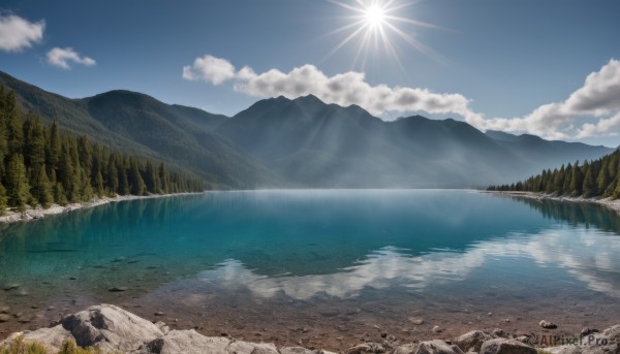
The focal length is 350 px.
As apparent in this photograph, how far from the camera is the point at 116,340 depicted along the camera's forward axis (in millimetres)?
14391

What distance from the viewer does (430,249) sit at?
1919 inches

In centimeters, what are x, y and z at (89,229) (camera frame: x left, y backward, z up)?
(4189, -6625, -1001)

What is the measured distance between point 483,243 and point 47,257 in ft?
195

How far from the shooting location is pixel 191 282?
3067 centimetres

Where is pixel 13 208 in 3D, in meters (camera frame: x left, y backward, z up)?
(66.24, -78.06, -7.17)

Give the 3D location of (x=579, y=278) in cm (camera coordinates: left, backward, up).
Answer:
(-2463, -3192, -927)

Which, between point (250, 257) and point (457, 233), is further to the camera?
point (457, 233)

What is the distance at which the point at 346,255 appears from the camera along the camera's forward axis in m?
44.0

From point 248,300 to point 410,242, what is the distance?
117 feet

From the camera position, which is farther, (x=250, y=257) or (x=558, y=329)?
(x=250, y=257)

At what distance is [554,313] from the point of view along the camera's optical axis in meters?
23.0

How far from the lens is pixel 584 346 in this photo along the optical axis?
13.0 metres

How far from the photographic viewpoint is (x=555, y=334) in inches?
762

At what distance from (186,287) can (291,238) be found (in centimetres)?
3105

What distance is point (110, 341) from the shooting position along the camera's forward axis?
46.8 ft

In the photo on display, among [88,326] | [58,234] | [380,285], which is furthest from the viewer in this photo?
[58,234]

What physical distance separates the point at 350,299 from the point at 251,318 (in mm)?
7754

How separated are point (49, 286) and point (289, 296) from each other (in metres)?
20.1

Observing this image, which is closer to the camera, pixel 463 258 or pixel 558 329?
pixel 558 329

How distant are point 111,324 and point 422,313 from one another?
18315 millimetres

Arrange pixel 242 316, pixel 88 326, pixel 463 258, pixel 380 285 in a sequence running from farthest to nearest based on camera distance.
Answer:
pixel 463 258, pixel 380 285, pixel 242 316, pixel 88 326

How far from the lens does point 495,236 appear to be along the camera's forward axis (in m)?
60.6
